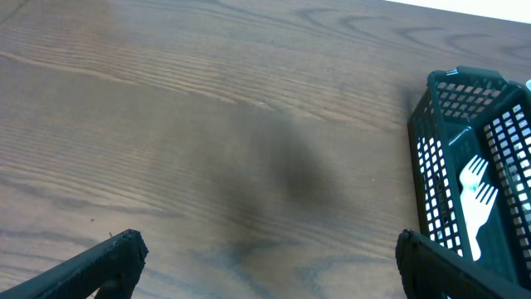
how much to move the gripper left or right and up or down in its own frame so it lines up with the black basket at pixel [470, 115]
right 29.5cm; down 5.3cm
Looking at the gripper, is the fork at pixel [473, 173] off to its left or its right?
right
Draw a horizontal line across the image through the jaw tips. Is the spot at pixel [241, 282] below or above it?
below
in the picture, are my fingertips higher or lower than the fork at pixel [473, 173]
lower
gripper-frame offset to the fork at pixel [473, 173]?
right 27.6cm; down 11.3cm; forward 23.8cm
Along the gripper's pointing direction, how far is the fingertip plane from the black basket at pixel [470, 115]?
29.9cm
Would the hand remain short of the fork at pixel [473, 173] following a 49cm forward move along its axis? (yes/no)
no
